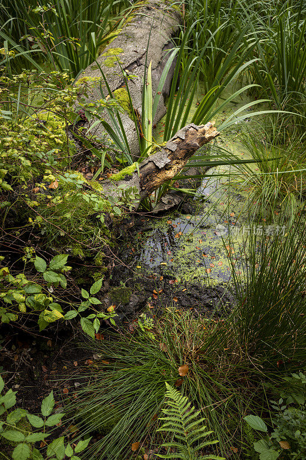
Depth check: which is nearer the camera, pixel column 217, row 290 or pixel column 256, row 176?
Answer: Pixel column 217, row 290, I think.
Depth check: which is nearer the camera, pixel column 64, row 326 or the rotting log at column 164, row 161?
Answer: Pixel column 64, row 326, I think.
How far is pixel column 260, row 350 from me, looking through this camera?
Answer: I'd say 1.85 m.
need distance pixel column 217, row 290 to the rotting log at column 164, row 161
Answer: About 0.82 m.
